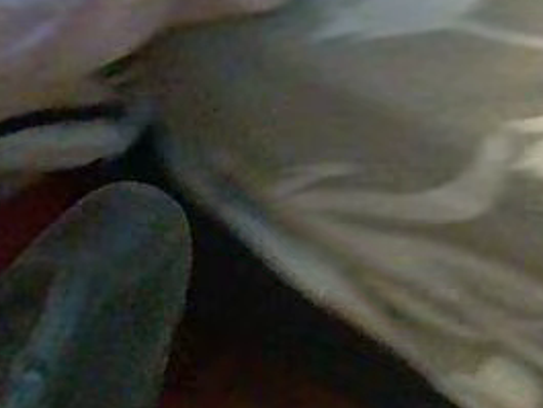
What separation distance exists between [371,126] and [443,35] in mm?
48

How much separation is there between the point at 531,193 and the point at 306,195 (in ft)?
0.398

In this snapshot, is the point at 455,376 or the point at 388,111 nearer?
the point at 388,111

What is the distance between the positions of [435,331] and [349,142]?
0.129 metres

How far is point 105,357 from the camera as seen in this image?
77mm

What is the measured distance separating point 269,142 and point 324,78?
6.1 cm

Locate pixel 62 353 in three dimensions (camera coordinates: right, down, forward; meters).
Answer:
(-0.016, 0.012, 0.070)

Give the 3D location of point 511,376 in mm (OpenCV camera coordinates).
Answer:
(122, 88, 417)

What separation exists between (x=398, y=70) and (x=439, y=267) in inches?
4.14

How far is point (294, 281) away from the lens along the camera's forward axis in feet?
1.607

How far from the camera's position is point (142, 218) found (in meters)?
0.095

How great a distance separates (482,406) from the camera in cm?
44.3

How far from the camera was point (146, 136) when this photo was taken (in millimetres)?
466

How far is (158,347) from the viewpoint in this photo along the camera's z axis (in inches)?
3.71

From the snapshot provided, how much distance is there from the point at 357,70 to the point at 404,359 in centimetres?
22.0

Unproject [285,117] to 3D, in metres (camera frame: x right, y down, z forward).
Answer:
(0.007, -0.038, 0.363)

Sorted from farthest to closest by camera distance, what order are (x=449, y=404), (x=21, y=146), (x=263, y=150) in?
(x=449, y=404) → (x=21, y=146) → (x=263, y=150)

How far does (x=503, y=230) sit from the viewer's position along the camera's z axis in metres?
0.330

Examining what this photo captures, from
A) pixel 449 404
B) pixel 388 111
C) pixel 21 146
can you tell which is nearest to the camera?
pixel 388 111

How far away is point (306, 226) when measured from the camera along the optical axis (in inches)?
16.59

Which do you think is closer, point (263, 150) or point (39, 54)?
point (39, 54)

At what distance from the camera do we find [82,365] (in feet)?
0.238

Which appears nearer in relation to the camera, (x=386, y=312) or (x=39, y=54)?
(x=39, y=54)
